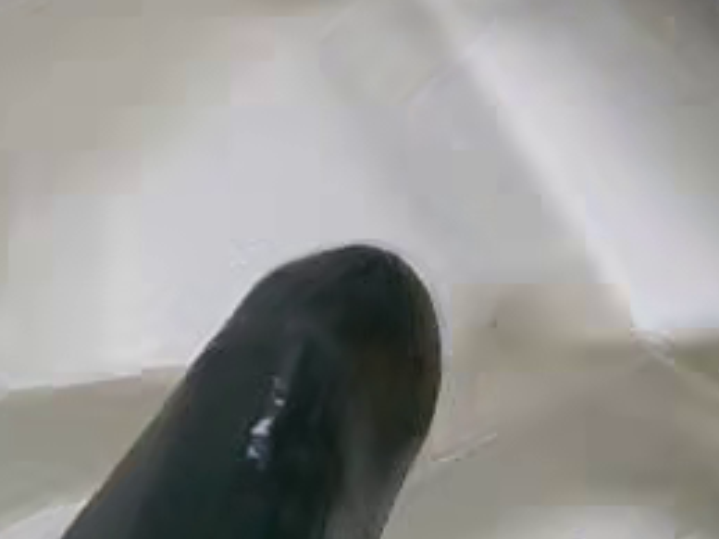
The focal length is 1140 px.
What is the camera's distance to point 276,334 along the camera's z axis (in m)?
0.077

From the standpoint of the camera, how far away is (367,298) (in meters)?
0.086

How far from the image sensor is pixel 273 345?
0.075 m

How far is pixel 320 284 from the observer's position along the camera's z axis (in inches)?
3.38

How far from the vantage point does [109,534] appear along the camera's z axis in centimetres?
6.6
